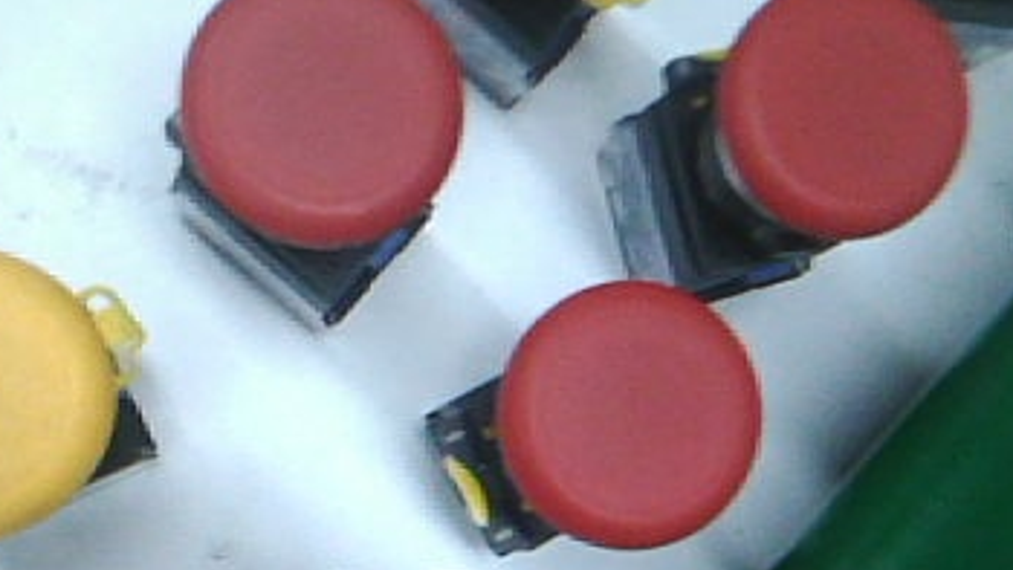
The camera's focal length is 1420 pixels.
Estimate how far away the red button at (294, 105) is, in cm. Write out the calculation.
Physical size ≈ 3.8 cm
Opposite edges: (180, 105), (461, 105)
Size in pixels = 461 − 180 = 281 px
Depth = focal length × physical size ÷ size in pixels = 1420 × 3.8 ÷ 281 = 19.2 cm
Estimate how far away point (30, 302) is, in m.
0.18
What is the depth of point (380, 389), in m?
0.27
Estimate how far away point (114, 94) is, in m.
0.26
